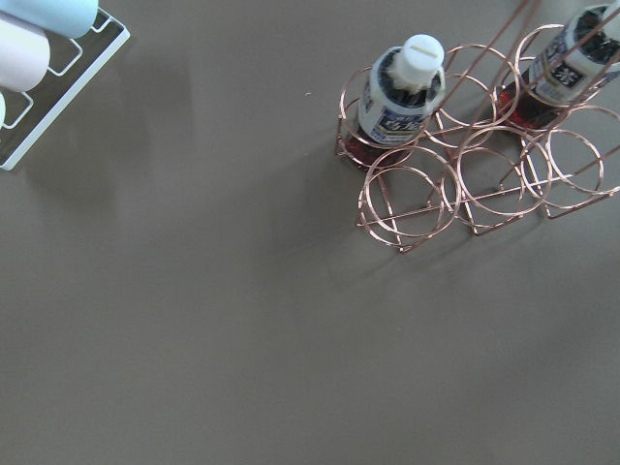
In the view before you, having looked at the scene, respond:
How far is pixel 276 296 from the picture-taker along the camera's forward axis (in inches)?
20.05

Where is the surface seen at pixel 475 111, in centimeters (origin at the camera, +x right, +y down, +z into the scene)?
(20.0, -15.0, 54.9)

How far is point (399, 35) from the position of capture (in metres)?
0.568

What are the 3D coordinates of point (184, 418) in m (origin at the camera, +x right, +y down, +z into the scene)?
(-0.136, 0.197, 0.486)

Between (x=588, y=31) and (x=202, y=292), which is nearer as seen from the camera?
(x=588, y=31)

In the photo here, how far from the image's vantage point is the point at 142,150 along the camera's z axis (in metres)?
0.543

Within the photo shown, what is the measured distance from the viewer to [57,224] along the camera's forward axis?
52.7cm

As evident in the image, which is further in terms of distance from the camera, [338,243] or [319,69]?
[319,69]

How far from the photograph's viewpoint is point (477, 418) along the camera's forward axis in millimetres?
483

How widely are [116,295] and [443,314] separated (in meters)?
0.369

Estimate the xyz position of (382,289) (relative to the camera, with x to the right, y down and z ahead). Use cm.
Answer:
(8.1, 6.1, 51.0)

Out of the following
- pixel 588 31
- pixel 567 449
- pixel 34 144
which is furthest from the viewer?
pixel 34 144

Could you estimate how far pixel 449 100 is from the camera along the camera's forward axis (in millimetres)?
552

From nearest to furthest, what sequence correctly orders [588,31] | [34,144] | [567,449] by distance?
[588,31]
[567,449]
[34,144]

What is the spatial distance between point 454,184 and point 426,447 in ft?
0.964

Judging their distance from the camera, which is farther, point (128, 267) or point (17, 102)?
point (17, 102)

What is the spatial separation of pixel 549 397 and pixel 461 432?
104 millimetres

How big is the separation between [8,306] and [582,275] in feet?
2.144

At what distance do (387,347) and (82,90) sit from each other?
18.89 inches

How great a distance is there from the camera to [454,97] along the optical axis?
21.78 inches

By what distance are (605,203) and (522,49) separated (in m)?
0.214

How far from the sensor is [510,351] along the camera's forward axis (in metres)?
0.496

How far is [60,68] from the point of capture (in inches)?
22.07
